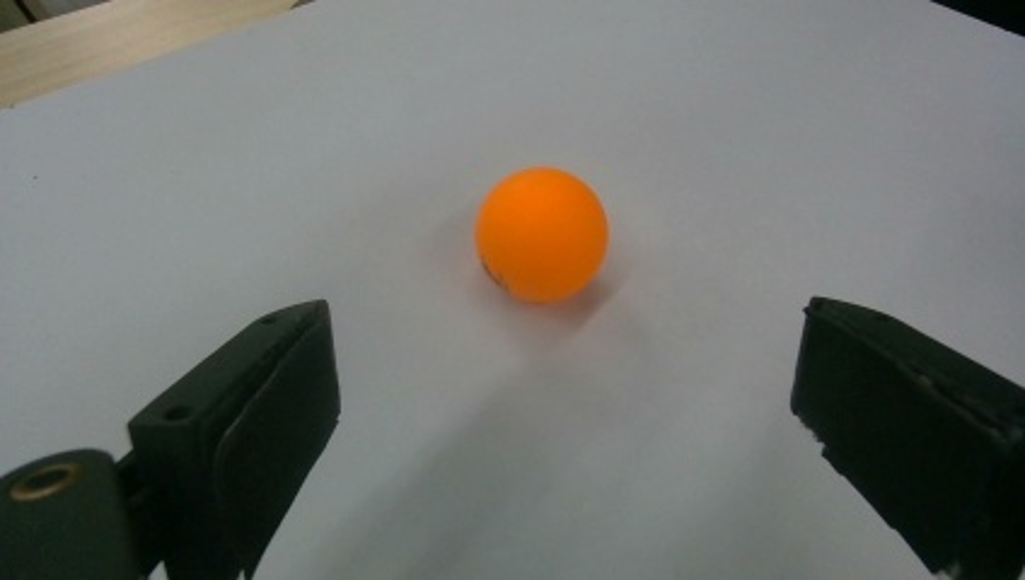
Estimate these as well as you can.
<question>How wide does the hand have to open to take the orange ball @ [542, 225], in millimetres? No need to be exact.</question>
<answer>approx. 37 millimeters</answer>
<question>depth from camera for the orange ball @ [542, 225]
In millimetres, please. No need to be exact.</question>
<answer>approx. 143 millimeters</answer>
